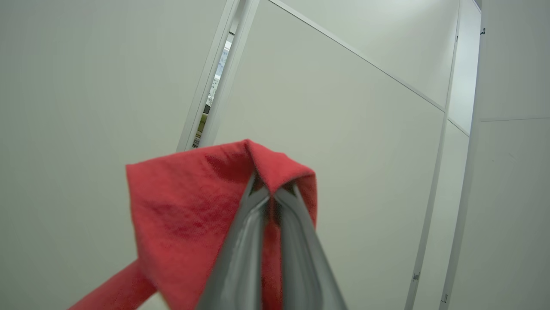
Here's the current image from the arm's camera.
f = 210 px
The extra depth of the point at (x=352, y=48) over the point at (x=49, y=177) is 31.6 centimetres.
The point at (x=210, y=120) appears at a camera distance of 52.8 centimetres.
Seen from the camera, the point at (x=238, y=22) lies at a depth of 54.4 centimetres.
